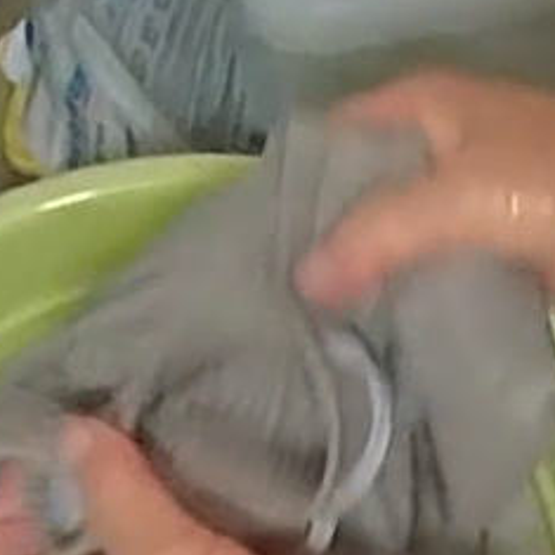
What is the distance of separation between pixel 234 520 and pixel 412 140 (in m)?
0.12

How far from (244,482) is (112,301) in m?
0.07

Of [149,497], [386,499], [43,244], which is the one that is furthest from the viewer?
[43,244]

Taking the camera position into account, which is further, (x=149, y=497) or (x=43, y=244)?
(x=43, y=244)

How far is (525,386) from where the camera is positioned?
1.339 ft

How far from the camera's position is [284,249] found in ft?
1.31

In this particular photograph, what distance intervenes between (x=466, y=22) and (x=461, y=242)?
0.29 meters

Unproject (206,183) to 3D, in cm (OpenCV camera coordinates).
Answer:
(-3.1, -4.2, 64.2)

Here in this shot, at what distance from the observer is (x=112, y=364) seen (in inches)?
16.78

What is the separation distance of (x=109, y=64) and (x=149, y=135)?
49mm

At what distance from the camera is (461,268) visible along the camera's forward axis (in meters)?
0.39

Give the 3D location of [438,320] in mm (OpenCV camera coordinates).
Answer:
(44, 12, 398)

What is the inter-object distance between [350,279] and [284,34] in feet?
0.94

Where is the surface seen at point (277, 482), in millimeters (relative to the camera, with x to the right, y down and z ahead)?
(0, 57, 407)

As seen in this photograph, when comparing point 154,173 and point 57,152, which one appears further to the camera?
point 57,152

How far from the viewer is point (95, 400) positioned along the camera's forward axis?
428 mm

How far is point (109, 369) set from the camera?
1.400 feet

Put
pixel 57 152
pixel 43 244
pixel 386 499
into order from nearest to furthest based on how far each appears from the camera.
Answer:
pixel 386 499 → pixel 43 244 → pixel 57 152

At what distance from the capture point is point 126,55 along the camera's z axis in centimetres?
82.3

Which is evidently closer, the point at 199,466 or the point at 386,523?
the point at 199,466

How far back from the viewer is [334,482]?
405 millimetres

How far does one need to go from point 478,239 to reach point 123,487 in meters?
0.11

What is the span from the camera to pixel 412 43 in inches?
25.82
